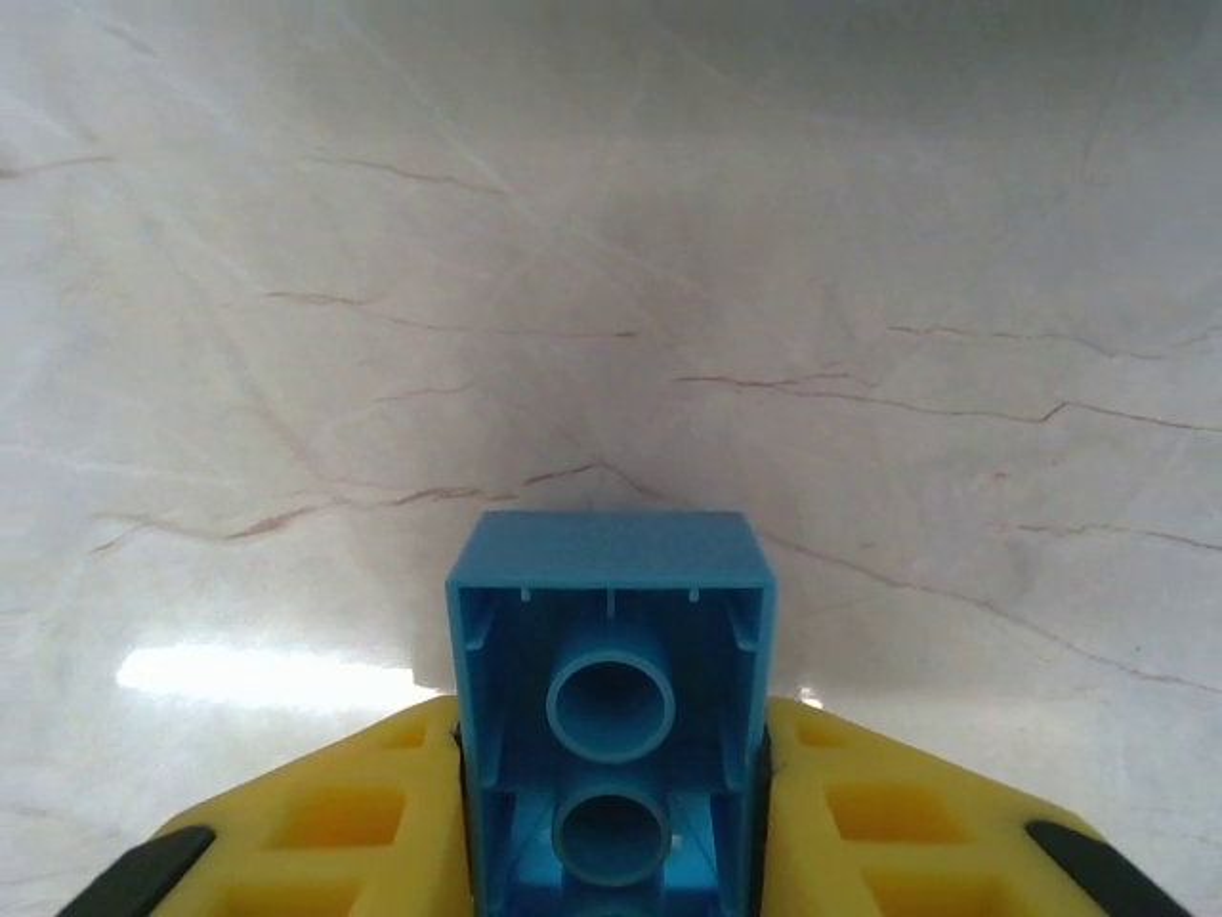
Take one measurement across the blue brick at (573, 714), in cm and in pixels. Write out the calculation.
Actual size ≈ 3.0 cm
Endpoints: (463, 714), (762, 714)
Size in pixels = 762 - 463 = 299 px
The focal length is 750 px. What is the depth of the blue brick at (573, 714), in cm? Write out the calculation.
Depth = focal length · actual size / size in pixels = 750 · 3.0 / 299 = 7.5 cm
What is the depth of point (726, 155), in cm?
9.1
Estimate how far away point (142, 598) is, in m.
0.10
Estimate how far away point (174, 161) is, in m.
0.09
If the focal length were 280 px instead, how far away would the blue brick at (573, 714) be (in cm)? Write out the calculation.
Depth = focal length · actual size / size in pixels = 280 · 3.0 / 299 = 2.8 cm
